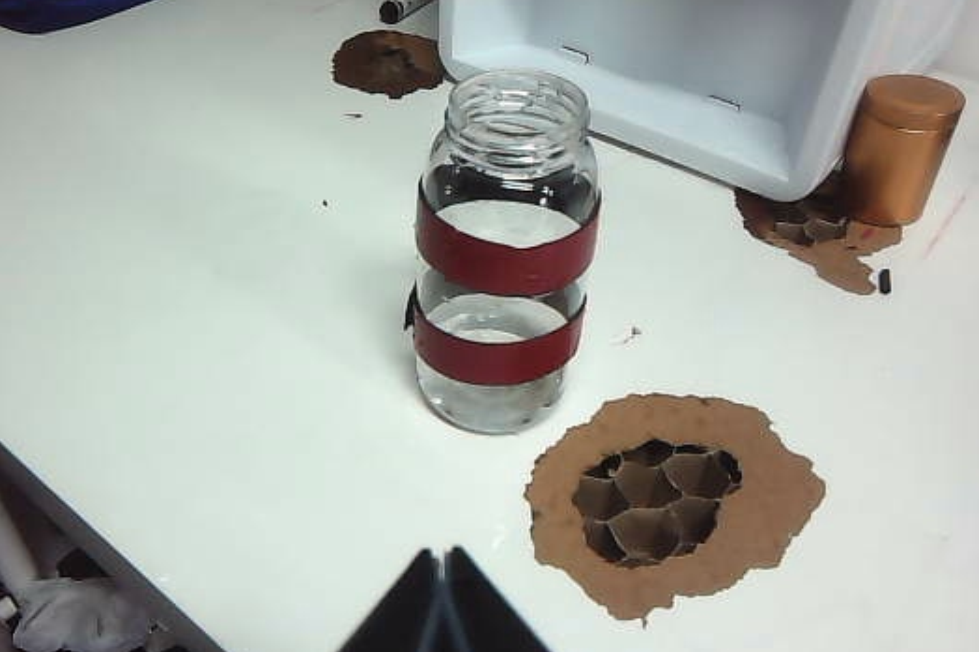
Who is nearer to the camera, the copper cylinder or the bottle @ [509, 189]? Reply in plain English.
The bottle is nearer.
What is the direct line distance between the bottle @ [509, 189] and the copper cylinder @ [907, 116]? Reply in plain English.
I'd say 264 mm.
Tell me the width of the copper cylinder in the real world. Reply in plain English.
Something like 46 mm.
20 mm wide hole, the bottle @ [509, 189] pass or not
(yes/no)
No
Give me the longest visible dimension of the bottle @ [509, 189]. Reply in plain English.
I make the bottle @ [509, 189] about 135 mm.
